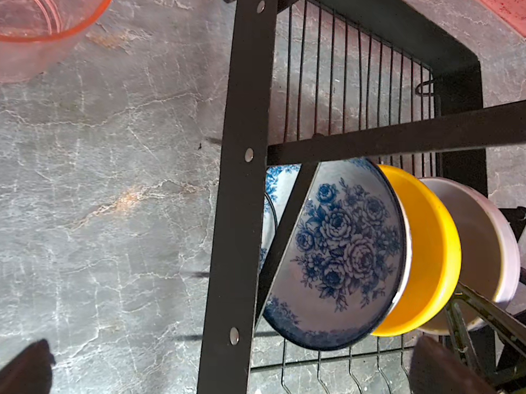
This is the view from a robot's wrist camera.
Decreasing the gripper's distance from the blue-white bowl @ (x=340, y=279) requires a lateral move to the right.
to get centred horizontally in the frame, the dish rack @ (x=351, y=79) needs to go left.
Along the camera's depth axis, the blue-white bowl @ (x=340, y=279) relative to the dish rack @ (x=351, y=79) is closer.
